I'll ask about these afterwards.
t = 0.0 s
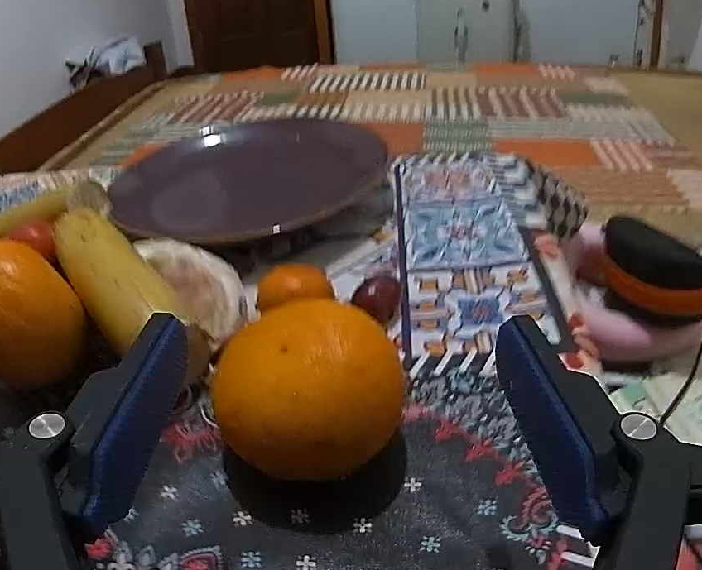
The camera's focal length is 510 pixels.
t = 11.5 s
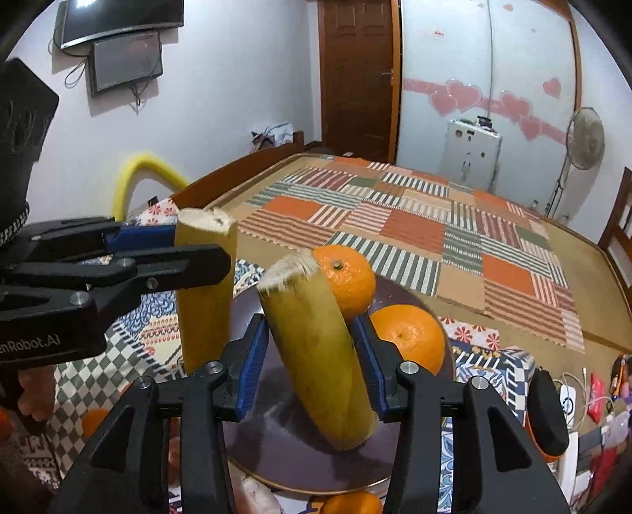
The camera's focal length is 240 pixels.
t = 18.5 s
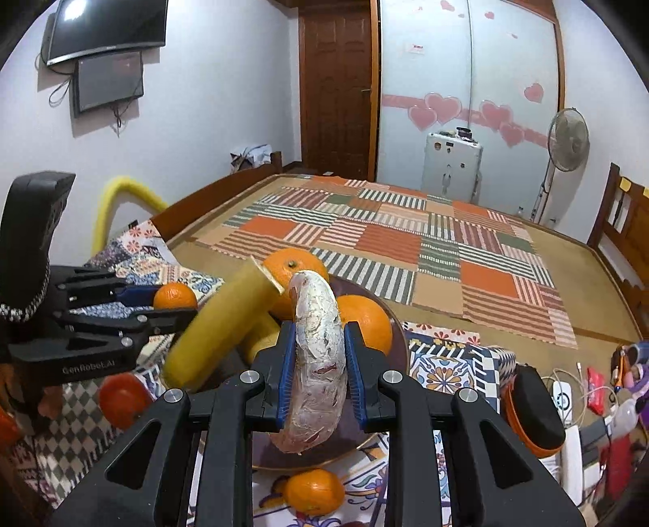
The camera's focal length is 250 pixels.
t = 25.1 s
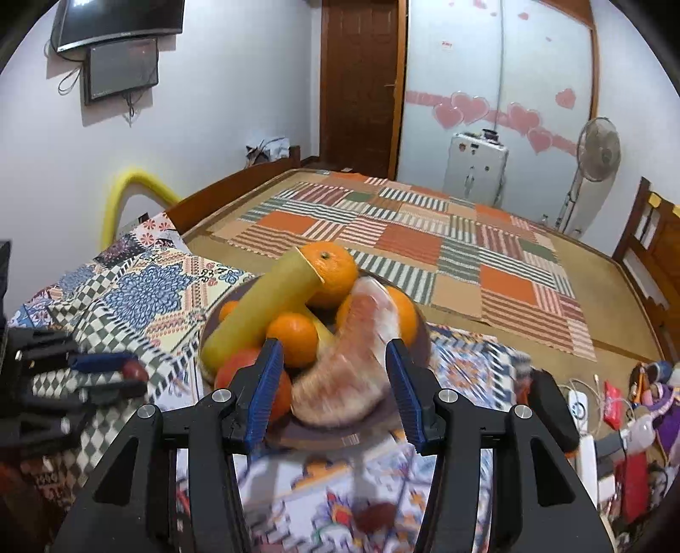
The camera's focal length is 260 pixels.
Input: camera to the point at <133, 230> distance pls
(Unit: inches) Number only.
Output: 22.9
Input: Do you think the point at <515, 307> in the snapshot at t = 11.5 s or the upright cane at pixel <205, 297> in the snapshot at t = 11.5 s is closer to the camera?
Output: upright cane at pixel <205, 297> in the snapshot at t = 11.5 s
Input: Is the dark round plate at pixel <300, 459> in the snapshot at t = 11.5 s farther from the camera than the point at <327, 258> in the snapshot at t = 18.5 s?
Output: no
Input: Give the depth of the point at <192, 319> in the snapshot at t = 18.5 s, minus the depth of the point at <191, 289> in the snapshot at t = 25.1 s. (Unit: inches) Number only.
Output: -5.1
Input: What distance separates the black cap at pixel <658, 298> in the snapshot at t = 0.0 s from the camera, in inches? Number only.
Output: 14.7
